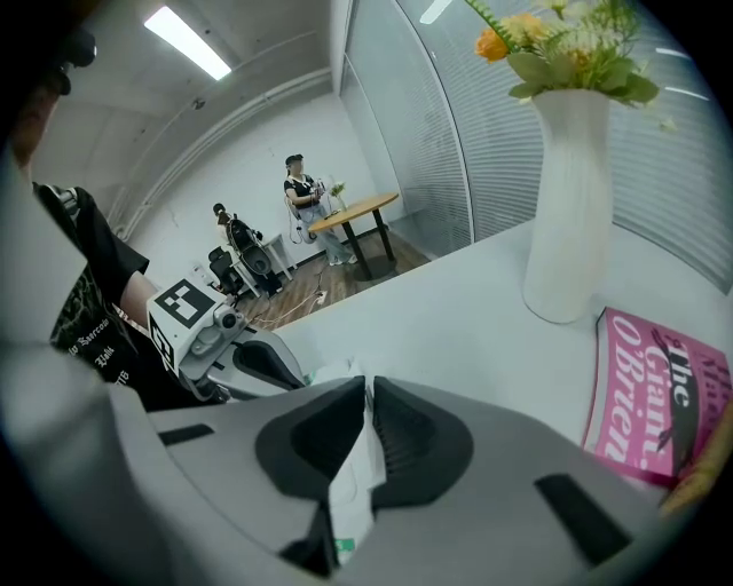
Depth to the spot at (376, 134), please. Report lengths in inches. 60.3 inches
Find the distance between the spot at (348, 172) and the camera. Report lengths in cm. 254.1 centimeters
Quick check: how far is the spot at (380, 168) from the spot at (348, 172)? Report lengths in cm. 83.2 centimeters
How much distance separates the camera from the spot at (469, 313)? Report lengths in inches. 8.9 inches
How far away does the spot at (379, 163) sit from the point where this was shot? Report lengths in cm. 193.1 centimeters
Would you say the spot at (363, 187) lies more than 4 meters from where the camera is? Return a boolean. false
